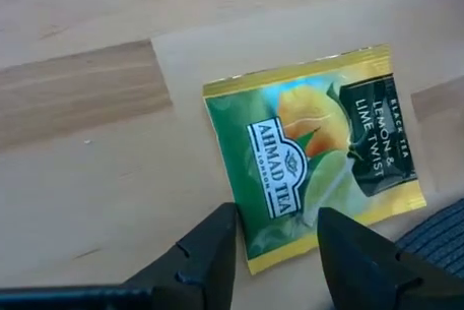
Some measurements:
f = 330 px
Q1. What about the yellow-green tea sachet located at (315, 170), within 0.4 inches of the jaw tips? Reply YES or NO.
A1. NO

